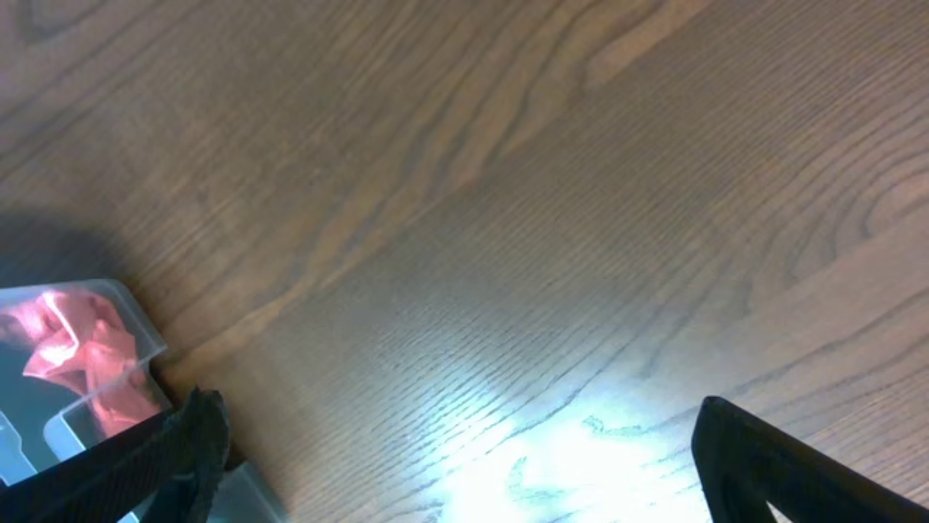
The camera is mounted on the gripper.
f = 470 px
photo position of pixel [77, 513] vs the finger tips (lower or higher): Lower.
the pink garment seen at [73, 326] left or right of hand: Left.
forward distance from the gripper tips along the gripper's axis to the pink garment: 16.9 centimeters.
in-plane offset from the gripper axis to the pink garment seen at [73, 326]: Left: 23.8 centimeters, down: 8.4 centimeters.
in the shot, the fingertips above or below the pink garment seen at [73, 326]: Below.
